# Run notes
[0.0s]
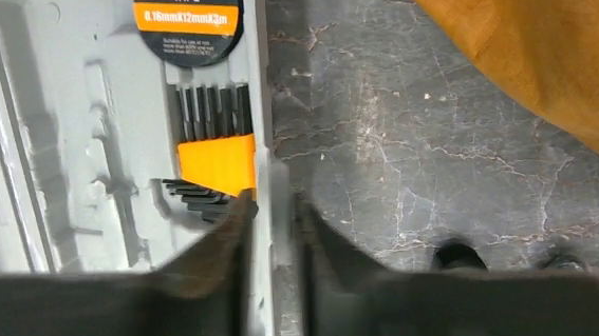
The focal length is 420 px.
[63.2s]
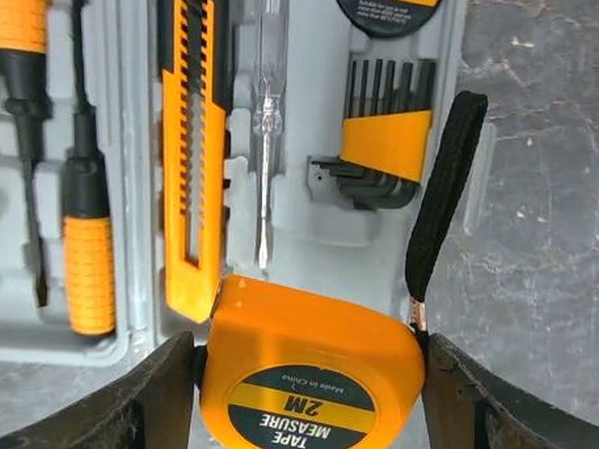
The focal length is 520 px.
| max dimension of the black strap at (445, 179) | 5 cm |
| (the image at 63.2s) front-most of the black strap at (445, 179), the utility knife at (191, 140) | The black strap |
